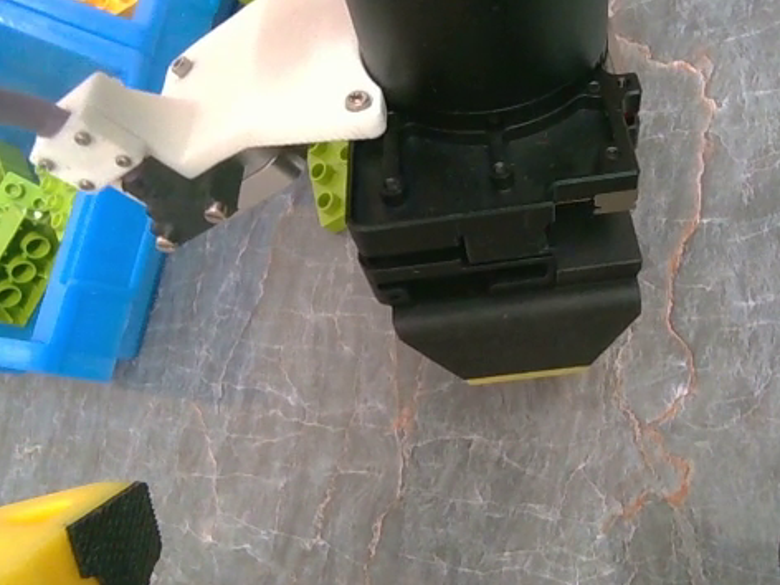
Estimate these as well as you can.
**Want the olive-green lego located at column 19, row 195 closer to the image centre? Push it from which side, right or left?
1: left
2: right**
1

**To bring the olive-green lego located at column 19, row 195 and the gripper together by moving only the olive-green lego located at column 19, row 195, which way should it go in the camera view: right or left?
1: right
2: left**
1

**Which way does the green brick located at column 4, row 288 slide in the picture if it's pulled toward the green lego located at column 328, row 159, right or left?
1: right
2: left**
1

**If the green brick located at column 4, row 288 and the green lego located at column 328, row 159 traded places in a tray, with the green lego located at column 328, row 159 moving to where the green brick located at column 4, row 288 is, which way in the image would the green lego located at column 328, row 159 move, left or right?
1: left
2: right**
1

